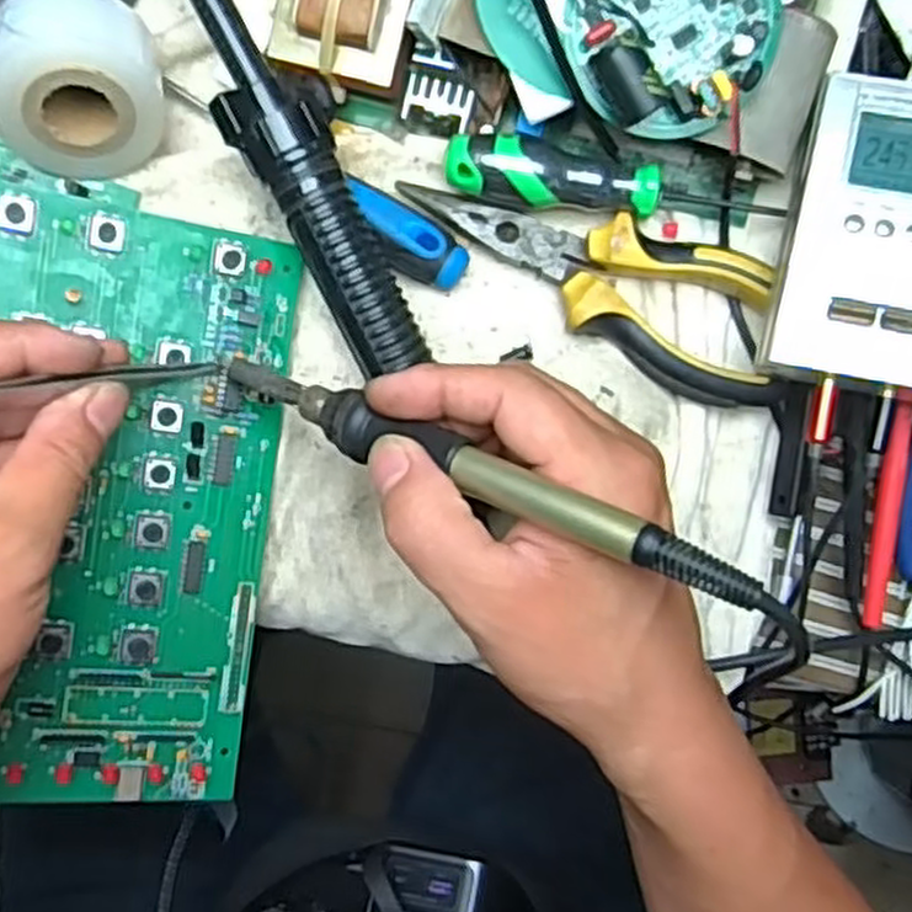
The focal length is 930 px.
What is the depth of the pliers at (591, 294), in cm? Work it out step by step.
Edges: (399, 183), (782, 401)
True size parallel to the image plane ~ 16.6 cm
Apparent size = sqrt((782 - 399)**2 + (401 - 183)**2) = 441 px
Depth = focal length * true size / apparent size = 930 * 16.6 / 441 = 35.0 cm
